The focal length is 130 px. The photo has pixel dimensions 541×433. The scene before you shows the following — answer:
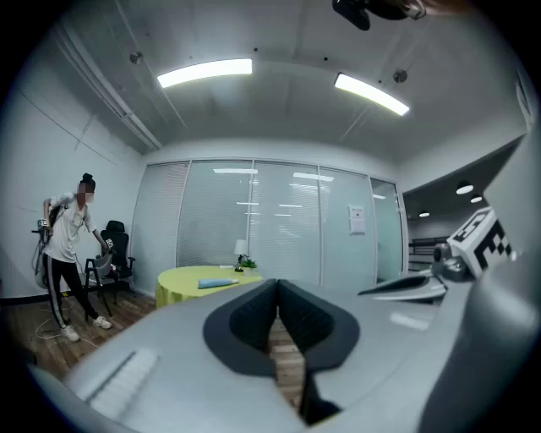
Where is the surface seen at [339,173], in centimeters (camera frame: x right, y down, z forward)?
(120.9, -76.7, 209.8)

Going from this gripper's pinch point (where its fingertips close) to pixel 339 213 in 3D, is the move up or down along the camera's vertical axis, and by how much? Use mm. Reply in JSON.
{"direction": "up", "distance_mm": 93}

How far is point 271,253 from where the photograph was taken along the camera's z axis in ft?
5.704

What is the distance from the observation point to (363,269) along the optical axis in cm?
180.1

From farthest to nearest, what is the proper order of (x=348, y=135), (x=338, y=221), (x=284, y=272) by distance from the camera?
(x=348, y=135)
(x=338, y=221)
(x=284, y=272)

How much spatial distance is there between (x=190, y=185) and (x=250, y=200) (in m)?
1.024

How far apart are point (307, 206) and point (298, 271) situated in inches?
37.96

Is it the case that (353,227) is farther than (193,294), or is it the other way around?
(353,227)

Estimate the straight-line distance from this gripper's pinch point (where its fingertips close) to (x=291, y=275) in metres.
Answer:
1.795

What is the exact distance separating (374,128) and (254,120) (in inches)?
111.53

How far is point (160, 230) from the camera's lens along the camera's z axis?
162.6 cm

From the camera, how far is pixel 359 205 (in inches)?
79.29

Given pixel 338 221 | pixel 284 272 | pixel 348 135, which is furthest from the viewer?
pixel 348 135

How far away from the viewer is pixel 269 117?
6.961 feet

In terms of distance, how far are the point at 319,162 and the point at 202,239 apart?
227.6 centimetres

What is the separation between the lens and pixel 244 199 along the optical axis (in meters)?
1.847

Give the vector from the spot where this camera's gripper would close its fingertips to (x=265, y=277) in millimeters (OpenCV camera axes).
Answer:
(-103, 807, 1557)

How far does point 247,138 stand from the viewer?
2.044 meters

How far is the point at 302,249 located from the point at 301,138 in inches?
77.83

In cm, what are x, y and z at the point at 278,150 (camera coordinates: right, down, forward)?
(10.1, -112.2, 205.4)

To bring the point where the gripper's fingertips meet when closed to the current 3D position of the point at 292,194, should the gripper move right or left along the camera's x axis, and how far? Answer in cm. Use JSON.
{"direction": "right", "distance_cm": 30.3}

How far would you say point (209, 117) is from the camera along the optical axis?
6.734ft

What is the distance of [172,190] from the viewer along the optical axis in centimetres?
176.2

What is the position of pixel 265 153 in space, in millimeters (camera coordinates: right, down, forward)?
(-115, -1056, 2022)

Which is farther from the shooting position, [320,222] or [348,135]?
[348,135]

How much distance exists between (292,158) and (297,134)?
545mm

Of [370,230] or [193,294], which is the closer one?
[193,294]
